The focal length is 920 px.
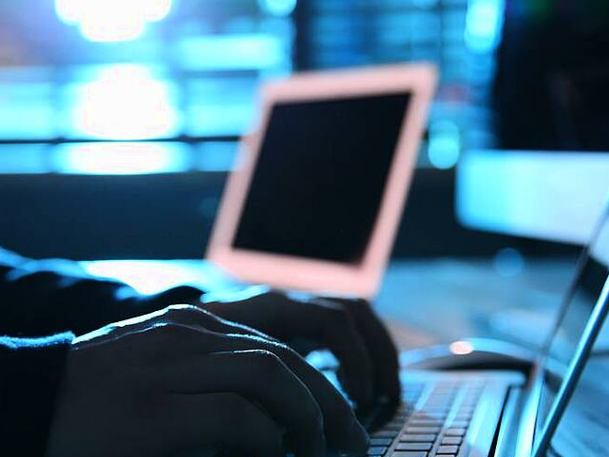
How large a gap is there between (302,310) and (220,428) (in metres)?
0.30

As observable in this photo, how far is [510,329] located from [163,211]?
1.88 metres

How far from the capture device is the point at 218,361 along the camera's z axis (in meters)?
0.45

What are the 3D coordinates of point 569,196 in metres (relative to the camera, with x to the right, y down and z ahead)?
(0.32, -0.04, 1.12)

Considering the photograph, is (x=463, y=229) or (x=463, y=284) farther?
(x=463, y=229)

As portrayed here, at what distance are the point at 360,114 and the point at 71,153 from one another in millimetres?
1943

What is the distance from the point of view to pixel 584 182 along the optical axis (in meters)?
1.09

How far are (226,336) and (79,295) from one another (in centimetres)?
38

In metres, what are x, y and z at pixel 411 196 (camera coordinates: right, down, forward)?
(0.34, -0.10, 2.97)

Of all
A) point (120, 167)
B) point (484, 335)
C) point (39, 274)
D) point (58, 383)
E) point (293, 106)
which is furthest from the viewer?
point (120, 167)

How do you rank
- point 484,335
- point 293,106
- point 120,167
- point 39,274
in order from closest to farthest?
point 39,274, point 484,335, point 293,106, point 120,167

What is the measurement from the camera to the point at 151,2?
315 cm

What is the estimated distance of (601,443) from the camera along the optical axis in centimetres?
61

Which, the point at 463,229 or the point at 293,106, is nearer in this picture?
the point at 293,106

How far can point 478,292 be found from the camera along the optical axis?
1.50 metres

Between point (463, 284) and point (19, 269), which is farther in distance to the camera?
point (463, 284)

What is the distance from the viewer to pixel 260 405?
46 centimetres

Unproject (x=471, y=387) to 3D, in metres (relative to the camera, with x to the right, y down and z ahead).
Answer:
(0.13, 0.12, 0.72)

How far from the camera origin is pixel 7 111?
3179 millimetres

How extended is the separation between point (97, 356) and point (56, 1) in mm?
2908

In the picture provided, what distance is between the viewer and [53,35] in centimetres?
314

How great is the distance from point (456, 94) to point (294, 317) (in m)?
2.53

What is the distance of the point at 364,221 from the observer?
1.28 metres
